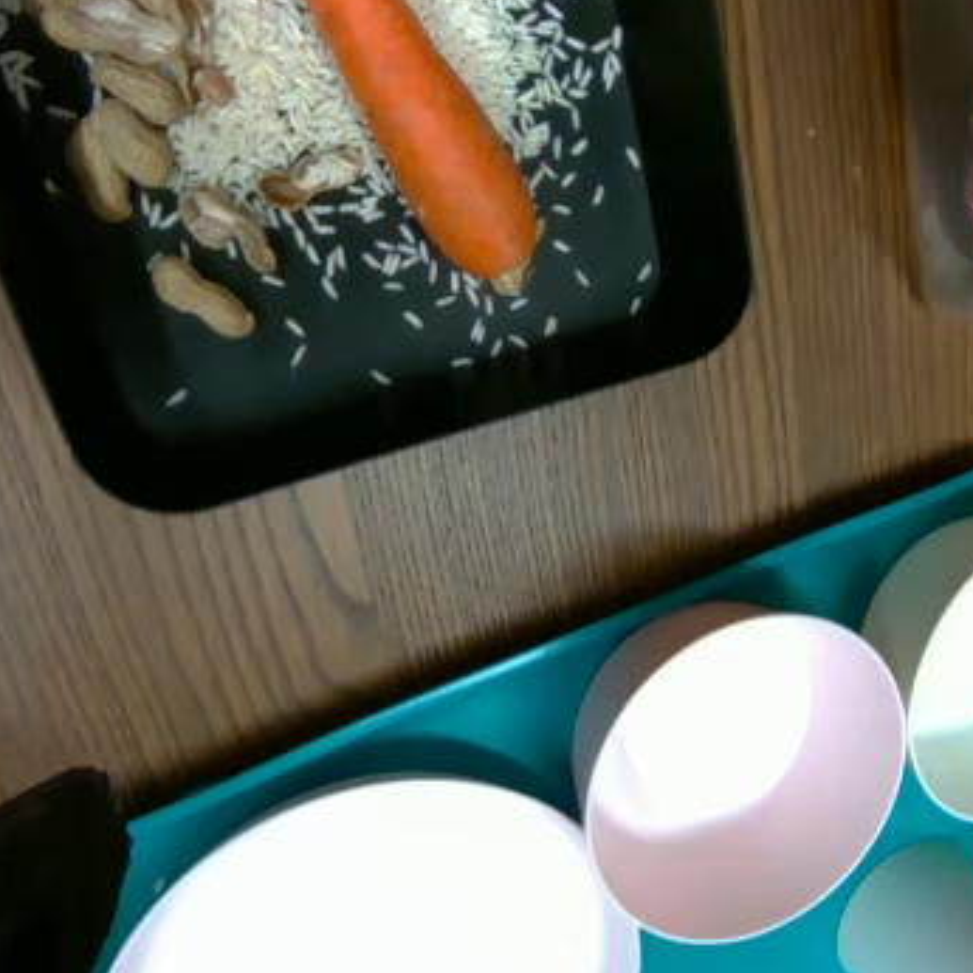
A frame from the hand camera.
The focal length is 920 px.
gripper-frame vertical shift to the carrot: 42 millimeters up
the black tray at [280, 418] camera distance: 265 millimeters
depth at the big teal serving tray at [486, 729]: 313 millimeters
fingers to the carrot forward along the tool axis: 177 millimeters
